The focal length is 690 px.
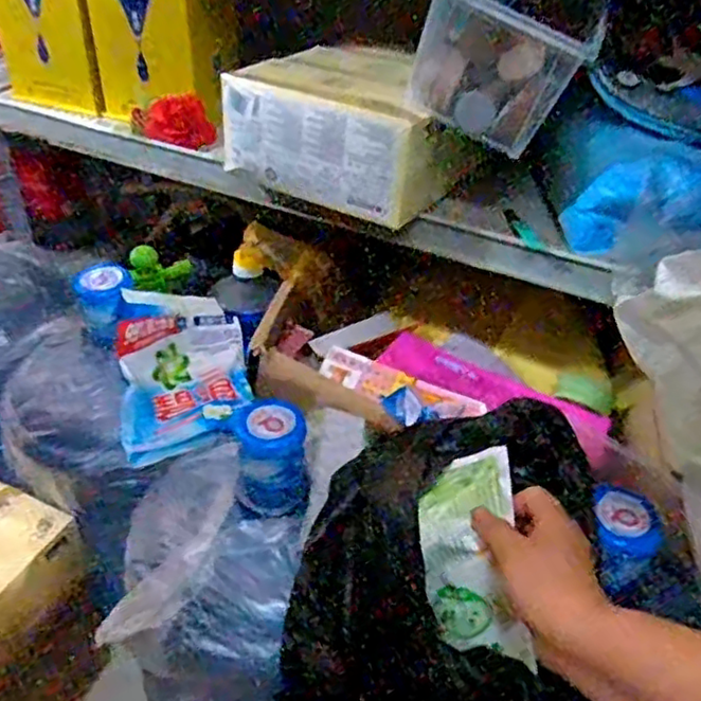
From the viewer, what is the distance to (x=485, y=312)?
36.78 inches

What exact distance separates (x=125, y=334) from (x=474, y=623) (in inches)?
16.41

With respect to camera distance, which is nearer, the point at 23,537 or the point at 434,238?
the point at 23,537

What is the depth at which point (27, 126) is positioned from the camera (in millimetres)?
950

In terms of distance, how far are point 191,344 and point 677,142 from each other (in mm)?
532

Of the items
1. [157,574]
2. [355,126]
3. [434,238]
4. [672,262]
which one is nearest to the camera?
[672,262]

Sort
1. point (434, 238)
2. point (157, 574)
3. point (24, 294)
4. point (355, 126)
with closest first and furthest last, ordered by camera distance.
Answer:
1. point (157, 574)
2. point (355, 126)
3. point (434, 238)
4. point (24, 294)

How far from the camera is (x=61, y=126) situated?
0.936m

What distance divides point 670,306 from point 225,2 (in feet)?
2.270

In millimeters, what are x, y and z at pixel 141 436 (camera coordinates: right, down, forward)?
(-199, 82, 659)

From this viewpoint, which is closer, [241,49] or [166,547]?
[166,547]

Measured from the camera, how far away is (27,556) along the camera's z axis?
664mm

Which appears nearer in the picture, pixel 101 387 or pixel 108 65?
pixel 101 387

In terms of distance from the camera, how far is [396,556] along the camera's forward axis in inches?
20.71

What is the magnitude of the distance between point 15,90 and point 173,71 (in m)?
0.253

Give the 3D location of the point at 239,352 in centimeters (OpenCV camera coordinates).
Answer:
(-12.4, 0.2, 77.3)

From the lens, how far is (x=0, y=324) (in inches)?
31.46

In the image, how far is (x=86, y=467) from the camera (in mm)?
683

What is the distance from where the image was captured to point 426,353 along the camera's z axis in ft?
2.924

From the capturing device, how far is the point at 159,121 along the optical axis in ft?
2.869

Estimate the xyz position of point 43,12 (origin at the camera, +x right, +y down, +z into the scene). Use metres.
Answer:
(-0.389, -0.430, 0.878)

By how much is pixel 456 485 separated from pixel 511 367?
0.447 metres

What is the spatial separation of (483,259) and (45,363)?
0.478 metres
